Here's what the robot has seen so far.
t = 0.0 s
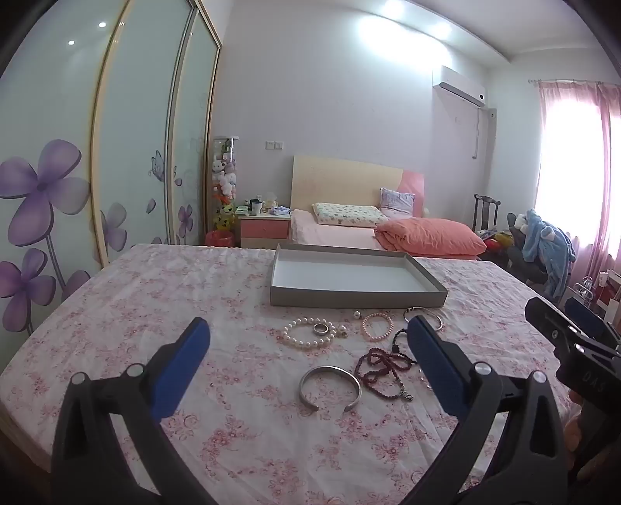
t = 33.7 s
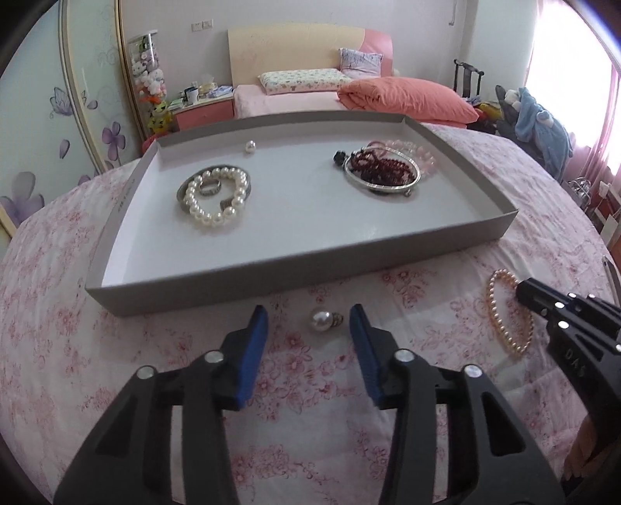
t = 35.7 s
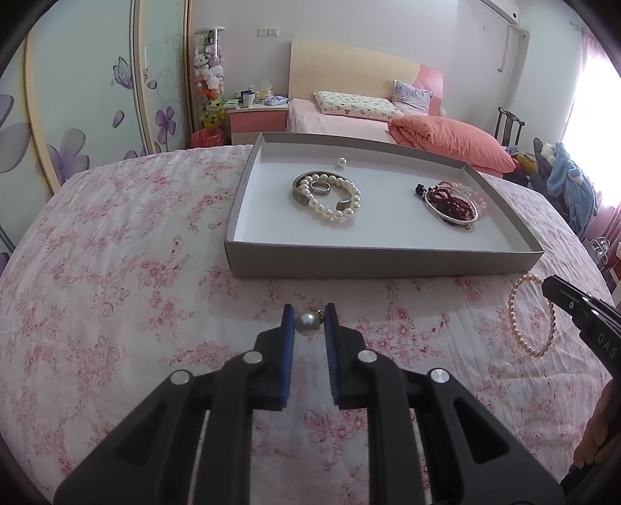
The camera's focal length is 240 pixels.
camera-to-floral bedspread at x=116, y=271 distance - 15 centimeters
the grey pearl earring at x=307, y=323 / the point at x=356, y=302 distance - 5 centimeters
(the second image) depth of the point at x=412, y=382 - 6 centimeters
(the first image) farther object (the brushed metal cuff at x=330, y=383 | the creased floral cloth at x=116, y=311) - the creased floral cloth
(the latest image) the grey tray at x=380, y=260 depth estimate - 16 centimeters
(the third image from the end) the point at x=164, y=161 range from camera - 129 centimeters
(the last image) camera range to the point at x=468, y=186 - 31 centimeters
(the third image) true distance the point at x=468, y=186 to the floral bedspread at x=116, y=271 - 46 centimeters
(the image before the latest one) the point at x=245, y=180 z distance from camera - 19 centimeters
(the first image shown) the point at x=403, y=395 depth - 22 centimeters
